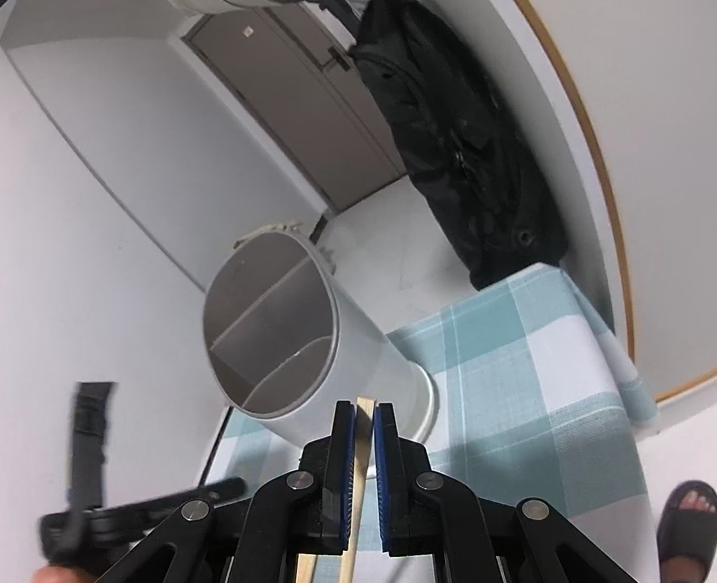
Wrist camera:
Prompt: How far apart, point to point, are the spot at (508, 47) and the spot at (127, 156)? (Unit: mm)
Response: 1704

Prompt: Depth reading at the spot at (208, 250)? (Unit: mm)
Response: 1533

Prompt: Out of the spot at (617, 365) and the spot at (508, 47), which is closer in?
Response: spot at (508, 47)

